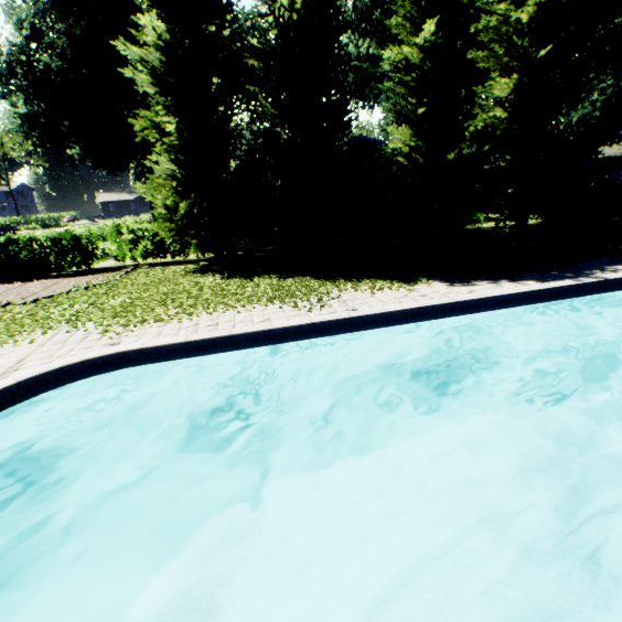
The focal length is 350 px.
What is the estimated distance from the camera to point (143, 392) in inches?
278

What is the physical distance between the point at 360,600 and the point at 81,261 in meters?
16.5

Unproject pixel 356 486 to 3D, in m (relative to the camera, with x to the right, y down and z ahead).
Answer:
(0.86, 3.30, 6.63)

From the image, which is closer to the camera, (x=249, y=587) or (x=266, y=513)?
(x=249, y=587)

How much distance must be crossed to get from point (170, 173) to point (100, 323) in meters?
7.18

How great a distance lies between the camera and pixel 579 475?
20.3 feet

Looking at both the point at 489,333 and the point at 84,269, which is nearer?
the point at 489,333

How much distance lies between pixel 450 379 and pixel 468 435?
146 cm

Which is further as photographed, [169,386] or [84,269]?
[84,269]

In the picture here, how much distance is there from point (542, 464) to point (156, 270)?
13861mm

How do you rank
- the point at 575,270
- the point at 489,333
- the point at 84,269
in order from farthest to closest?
the point at 84,269 > the point at 575,270 > the point at 489,333

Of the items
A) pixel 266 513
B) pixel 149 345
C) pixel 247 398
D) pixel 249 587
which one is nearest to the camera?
pixel 249 587

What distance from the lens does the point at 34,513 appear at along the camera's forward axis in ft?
20.4

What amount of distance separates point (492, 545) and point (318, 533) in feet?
8.74

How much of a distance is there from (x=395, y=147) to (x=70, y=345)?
1397 centimetres

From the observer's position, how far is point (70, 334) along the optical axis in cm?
787

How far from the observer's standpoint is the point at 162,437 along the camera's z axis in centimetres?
745

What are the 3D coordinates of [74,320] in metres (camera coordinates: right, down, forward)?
(-5.60, 0.22, 8.43)

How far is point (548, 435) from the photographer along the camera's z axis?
7.18 meters

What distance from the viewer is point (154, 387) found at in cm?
709

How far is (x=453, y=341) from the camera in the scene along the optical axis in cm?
828

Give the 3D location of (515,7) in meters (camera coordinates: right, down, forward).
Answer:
(8.31, -12.34, 14.12)

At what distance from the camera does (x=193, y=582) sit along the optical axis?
17.7ft
